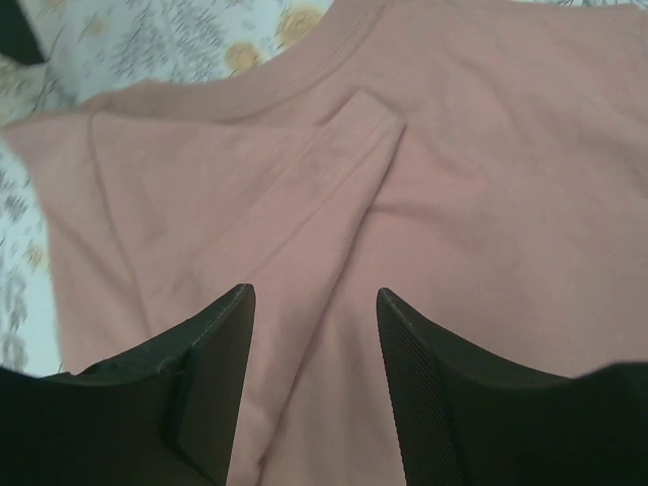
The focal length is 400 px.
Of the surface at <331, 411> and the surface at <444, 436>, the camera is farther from the surface at <331, 411>.
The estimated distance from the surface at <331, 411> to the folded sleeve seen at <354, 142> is 6in.
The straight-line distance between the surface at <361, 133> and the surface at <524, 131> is 3in.
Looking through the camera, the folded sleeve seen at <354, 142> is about 9in away.
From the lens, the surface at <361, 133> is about 9in away.
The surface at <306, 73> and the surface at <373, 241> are 4in apart.
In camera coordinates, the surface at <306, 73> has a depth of 9in.
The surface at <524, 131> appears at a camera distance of 8in.
